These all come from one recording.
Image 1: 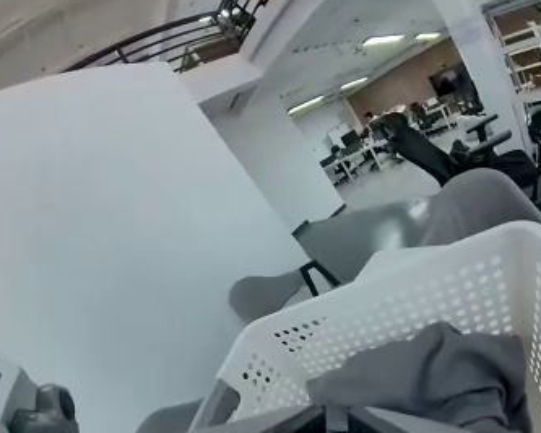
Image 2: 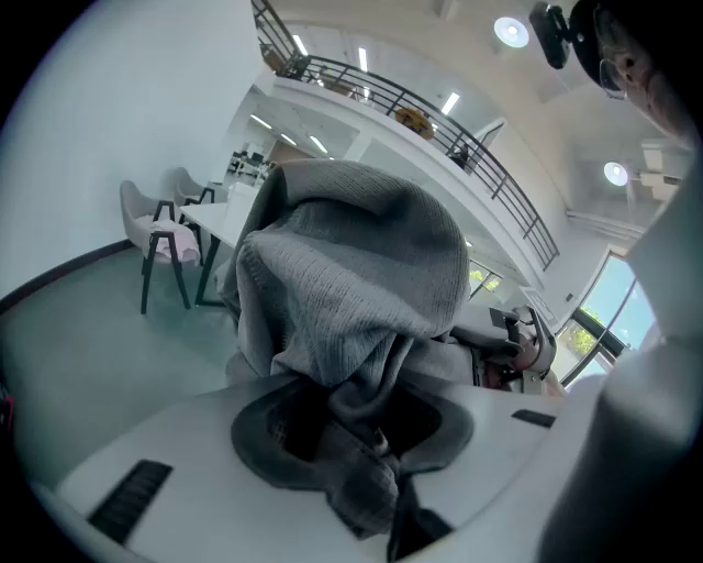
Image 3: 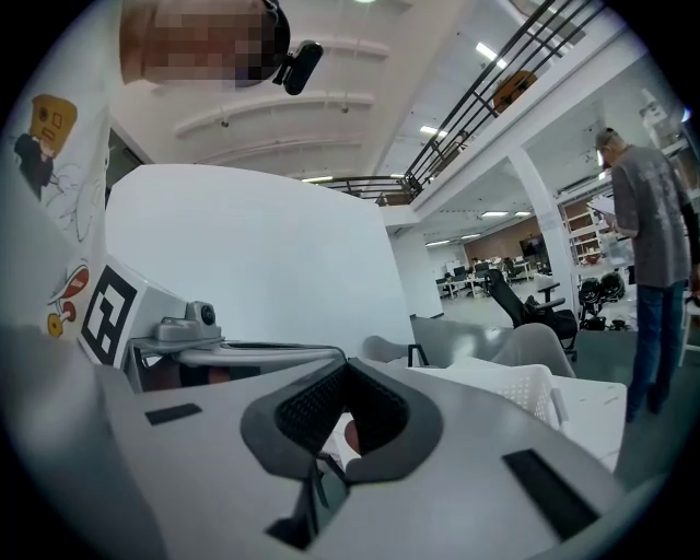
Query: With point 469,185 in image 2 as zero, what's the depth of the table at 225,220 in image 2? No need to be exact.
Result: about -171 cm
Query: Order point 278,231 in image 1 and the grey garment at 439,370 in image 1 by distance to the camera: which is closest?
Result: the grey garment at 439,370 in image 1
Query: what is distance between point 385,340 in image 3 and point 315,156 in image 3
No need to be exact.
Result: about 636 cm
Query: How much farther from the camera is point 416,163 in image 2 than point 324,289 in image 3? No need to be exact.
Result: 108 cm
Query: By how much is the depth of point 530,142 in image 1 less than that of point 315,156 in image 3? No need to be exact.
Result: 377 cm
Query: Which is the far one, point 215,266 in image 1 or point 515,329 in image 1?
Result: point 215,266 in image 1
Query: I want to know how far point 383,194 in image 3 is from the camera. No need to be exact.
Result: about 401 cm
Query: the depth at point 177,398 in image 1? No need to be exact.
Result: about 101 cm
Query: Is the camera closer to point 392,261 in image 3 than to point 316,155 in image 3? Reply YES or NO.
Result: YES
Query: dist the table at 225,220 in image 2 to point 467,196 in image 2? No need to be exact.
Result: about 359 cm
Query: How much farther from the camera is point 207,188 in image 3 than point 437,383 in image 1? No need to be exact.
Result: 103 cm
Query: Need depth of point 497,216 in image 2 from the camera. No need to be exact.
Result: about 253 cm
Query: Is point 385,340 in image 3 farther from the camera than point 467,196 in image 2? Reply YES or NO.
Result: NO
